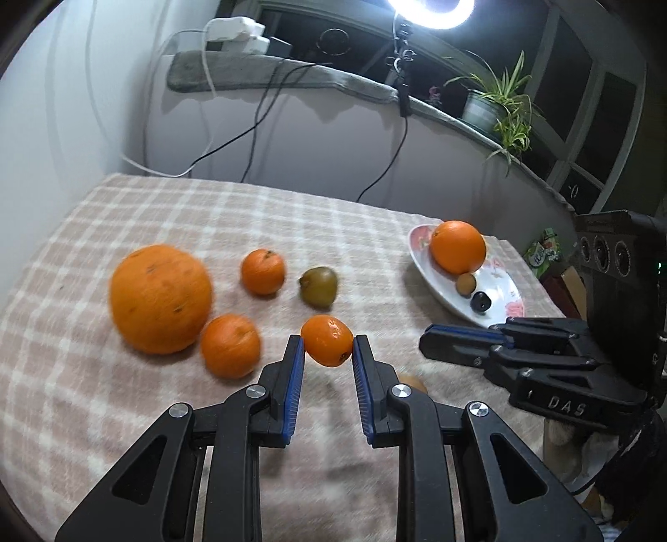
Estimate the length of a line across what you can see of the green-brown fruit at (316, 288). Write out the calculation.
Physical span ≈ 3.1 cm
Edge pixels: (299, 288), (337, 288)
Apparent span = 337 - 299 = 38 px
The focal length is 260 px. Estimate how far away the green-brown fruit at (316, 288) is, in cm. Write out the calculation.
Distance from the camera = focal length * physical span / apparent span = 260 * 3.1 / 38 = 21.2 cm
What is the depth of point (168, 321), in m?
0.122
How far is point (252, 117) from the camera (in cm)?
39.4
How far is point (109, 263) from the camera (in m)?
0.172
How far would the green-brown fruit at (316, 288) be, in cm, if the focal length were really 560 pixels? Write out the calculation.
Distance from the camera = focal length * physical span / apparent span = 560 * 3.1 / 38 = 45.7 cm
